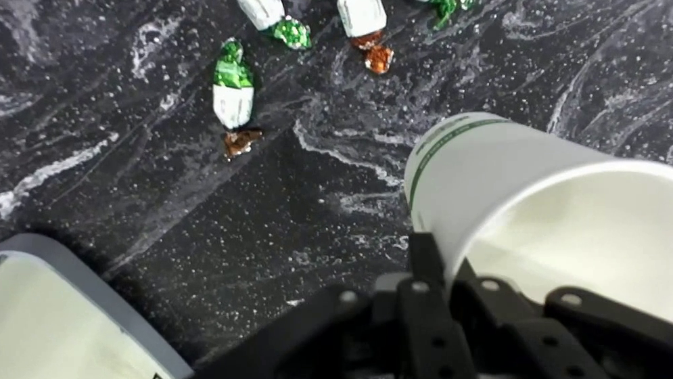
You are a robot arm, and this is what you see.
* **nearest pick (the cup at x=496, y=149, the spot at x=536, y=252):** The cup at x=496, y=149.
* **closest to lens, the spot at x=143, y=302 or the spot at x=425, y=102:** The spot at x=425, y=102.
* **range the spot at x=143, y=302 to the cup at x=496, y=149:** 0.267 m.
* **Euclidean the spot at x=323, y=162–the spot at x=402, y=287:** 0.174 m.
* **3D dist the spot at x=124, y=77 to the spot at x=536, y=252:** 0.223 m.
* **dist the spot at x=425, y=102 to the spot at x=383, y=140:** 0.031 m.
* **the spot at x=323, y=162-the spot at x=402, y=287 closer to camera:** The spot at x=402, y=287.
